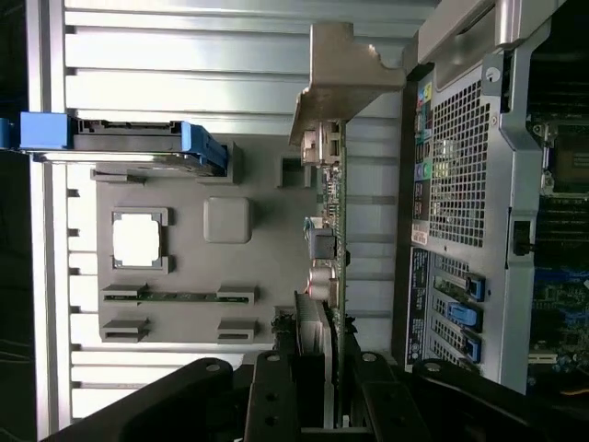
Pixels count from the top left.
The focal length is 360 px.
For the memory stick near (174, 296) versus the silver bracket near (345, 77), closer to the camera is the silver bracket.
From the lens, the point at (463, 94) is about 26 cm away.
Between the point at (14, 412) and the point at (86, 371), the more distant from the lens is the point at (14, 412).
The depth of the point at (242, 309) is 37 cm.
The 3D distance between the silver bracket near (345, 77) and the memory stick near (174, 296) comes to 31 cm.
